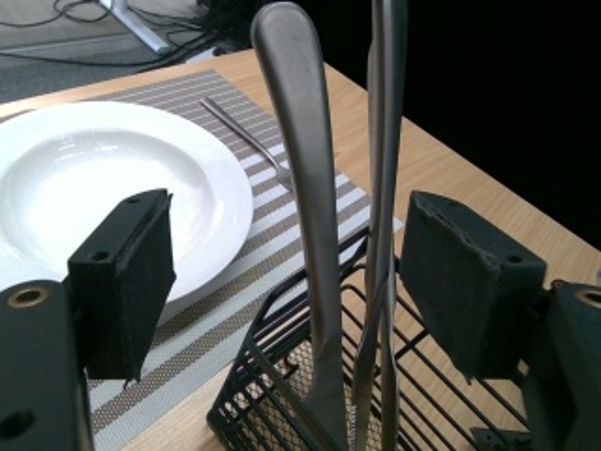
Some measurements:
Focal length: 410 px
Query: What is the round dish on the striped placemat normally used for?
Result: Serving food
Query: Does the plate at (89, 185) appear closer to the camera than the point at (502, 264) in this picture?
Result: No.
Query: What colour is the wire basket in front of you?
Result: The wire basket is black.
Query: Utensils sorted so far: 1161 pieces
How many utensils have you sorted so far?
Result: 1161 pieces
Query: What is the Euclidean distance between the plate at (89, 185) and the point at (307, 348)? Tell me briefly.
Result: Straight line: 21.3 cm.
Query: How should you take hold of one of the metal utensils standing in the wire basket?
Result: Grip its handle gently and lift straight up
